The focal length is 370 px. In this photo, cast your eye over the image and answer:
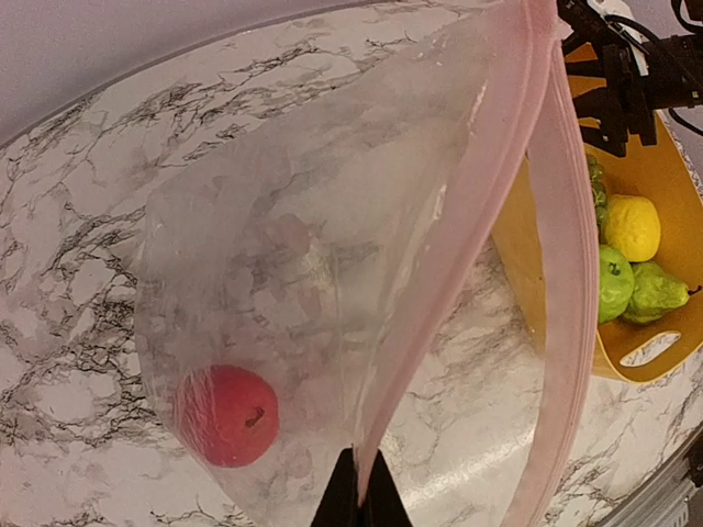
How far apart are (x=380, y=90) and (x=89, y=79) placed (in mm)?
375

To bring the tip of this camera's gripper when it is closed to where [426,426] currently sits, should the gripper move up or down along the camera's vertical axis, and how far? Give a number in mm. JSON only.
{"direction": "down", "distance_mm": 84}

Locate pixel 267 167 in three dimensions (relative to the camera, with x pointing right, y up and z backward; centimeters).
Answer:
(-8.8, 10.0, -34.3)

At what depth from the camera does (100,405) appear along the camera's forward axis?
279 mm

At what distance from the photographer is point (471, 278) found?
13.32 inches

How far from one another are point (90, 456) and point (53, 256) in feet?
0.689

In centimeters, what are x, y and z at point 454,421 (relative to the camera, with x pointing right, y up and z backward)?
(8.6, -13.5, -30.8)

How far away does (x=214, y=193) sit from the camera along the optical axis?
332 mm

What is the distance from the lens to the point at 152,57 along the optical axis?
14.53 inches

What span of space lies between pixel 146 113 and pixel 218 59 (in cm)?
10.5

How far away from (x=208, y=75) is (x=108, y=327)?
295mm

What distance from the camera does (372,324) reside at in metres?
0.316

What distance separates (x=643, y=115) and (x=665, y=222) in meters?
0.174

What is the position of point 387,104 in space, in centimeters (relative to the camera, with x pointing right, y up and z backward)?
(3.1, 17.8, -37.0)

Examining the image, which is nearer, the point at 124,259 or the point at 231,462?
the point at 231,462

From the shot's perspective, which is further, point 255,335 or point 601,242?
point 601,242

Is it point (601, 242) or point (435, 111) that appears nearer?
point (601, 242)

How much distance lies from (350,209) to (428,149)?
0.103 metres

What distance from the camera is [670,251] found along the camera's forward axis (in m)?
0.307

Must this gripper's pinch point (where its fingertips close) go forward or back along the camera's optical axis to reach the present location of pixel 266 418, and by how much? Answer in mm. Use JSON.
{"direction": "forward", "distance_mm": 196}

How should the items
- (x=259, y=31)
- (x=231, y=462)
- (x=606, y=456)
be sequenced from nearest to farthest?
(x=231, y=462), (x=606, y=456), (x=259, y=31)

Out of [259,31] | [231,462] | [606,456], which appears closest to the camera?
[231,462]

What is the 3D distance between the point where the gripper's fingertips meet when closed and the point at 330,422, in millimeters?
217

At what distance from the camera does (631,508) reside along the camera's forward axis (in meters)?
0.297

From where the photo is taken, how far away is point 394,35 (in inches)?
15.72

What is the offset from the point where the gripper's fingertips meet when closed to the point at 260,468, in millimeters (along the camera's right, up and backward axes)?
(-85, -117, -189)

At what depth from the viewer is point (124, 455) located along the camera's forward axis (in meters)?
0.272
